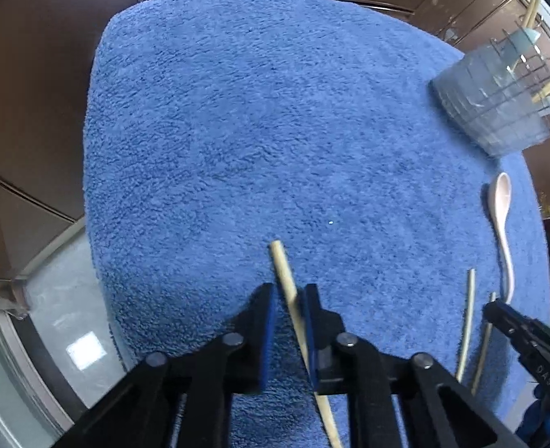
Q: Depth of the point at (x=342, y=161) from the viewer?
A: 5.8 inches.
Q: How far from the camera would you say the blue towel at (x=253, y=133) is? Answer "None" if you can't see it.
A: 5.3 inches.
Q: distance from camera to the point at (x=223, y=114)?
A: 5.2 inches.
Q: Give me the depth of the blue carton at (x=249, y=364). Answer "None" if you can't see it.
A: None
